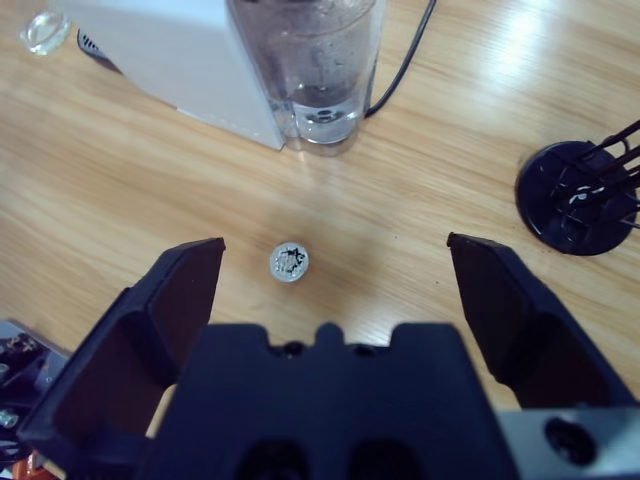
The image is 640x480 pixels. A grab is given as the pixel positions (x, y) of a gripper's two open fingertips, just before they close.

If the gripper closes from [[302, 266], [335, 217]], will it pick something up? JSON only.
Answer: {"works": false, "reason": "finger_hits_object"}

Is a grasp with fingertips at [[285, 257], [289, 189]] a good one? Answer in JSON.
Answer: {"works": false, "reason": "finger_hits_object"}

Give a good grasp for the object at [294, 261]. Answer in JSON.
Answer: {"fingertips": [[275, 289], [308, 238]]}

